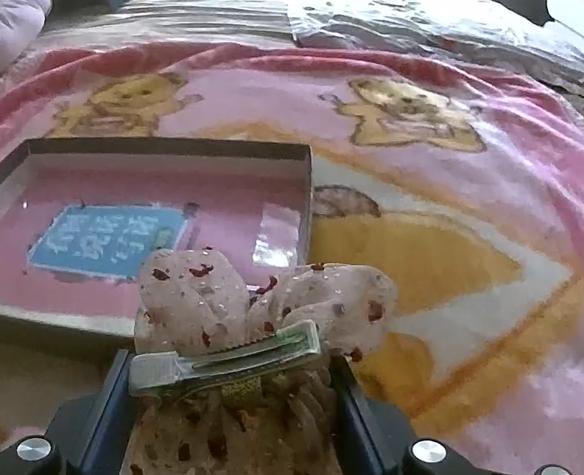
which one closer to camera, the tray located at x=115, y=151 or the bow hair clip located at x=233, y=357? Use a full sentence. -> When the tray located at x=115, y=151 and the bow hair clip located at x=233, y=357 are compared by distance to the camera, the closer is the bow hair clip.
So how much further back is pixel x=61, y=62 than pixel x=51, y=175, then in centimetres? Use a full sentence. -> Pixel x=61, y=62 is farther from the camera than pixel x=51, y=175 by 23.3 cm.
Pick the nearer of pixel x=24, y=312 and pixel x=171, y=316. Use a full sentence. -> Between pixel x=24, y=312 and pixel x=171, y=316, the one closer to the camera is pixel x=171, y=316.
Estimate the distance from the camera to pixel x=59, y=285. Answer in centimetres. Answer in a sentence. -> The distance from the camera to pixel x=59, y=285 comes out to 30.5 cm.
